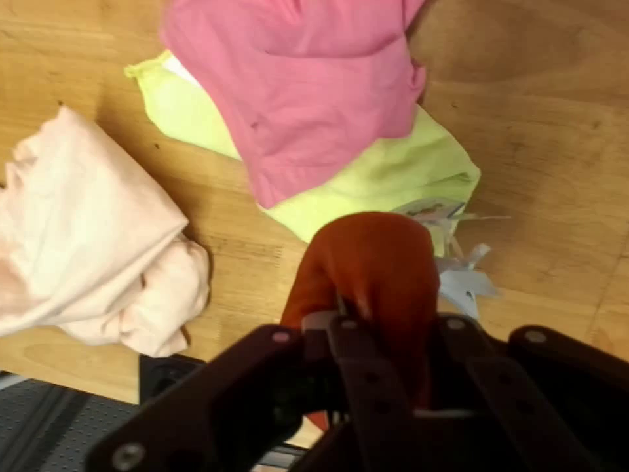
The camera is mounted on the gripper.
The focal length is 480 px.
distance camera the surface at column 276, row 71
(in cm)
31.2 centimetres
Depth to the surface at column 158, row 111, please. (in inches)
15.8 inches
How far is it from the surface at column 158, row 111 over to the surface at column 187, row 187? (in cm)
6.9 centimetres
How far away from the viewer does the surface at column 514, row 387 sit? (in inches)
3.8 inches
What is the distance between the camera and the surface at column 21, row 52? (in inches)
15.8 inches
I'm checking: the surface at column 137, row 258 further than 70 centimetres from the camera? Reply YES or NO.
NO
